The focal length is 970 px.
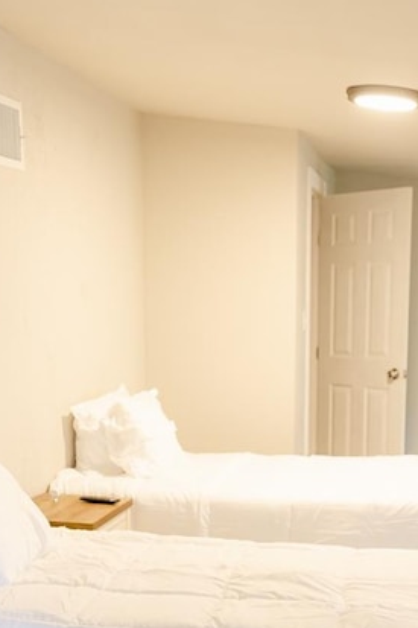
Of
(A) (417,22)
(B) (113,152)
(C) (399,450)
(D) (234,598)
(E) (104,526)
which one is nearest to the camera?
(D) (234,598)

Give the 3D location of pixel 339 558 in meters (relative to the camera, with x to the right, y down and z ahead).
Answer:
(0.40, 0.74, 2.87)

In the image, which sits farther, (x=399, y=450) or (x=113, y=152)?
(x=399, y=450)

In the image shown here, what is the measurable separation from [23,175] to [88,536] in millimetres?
1483

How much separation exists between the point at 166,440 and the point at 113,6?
1.89m

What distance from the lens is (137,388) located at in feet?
17.3

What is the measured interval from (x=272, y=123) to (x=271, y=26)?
190 centimetres

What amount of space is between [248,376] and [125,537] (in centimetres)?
223

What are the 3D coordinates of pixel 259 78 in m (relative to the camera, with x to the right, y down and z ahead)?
(0.20, -0.91, 4.04)

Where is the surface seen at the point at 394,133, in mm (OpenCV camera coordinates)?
(934, -888, 5080)

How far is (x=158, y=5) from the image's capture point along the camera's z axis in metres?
3.17

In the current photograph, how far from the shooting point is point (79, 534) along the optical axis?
10.5 ft

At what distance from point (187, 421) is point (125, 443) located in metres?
1.22

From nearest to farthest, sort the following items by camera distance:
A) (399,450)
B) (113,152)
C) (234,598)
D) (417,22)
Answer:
(234,598), (417,22), (113,152), (399,450)

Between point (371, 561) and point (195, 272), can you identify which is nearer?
point (371, 561)

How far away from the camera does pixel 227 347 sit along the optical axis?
531 cm

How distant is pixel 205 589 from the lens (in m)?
2.58

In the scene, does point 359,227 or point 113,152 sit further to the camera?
point 359,227

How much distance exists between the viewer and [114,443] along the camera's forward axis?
4.21 meters

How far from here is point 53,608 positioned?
96.1 inches

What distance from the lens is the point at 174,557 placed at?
2.89 meters

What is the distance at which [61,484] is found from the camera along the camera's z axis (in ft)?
13.1

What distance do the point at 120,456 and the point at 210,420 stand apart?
1.24 m
